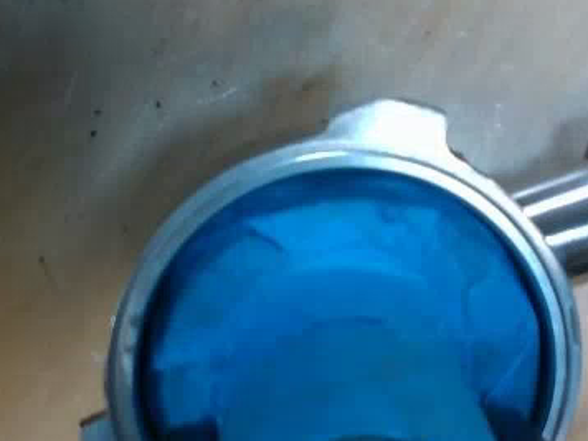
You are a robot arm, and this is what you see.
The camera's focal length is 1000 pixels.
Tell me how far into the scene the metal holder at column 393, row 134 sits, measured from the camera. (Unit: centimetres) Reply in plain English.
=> About 13.1cm from the camera.
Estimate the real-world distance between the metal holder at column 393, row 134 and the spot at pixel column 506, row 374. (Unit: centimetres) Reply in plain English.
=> Roughly 3.4cm in a straight line.
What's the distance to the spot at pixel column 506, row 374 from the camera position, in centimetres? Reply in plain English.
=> Maybe 12.1cm.
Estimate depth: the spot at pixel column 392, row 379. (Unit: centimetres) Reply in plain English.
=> It's 8.8cm away.
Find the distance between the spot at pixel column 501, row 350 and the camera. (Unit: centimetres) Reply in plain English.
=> Approximately 12.0cm.
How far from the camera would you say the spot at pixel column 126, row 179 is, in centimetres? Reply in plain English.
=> I'd estimate 15.8cm.
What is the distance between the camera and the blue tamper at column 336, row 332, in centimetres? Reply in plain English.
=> I'd estimate 9.9cm.
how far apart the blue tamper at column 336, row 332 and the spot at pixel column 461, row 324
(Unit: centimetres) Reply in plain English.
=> approx 2.3cm
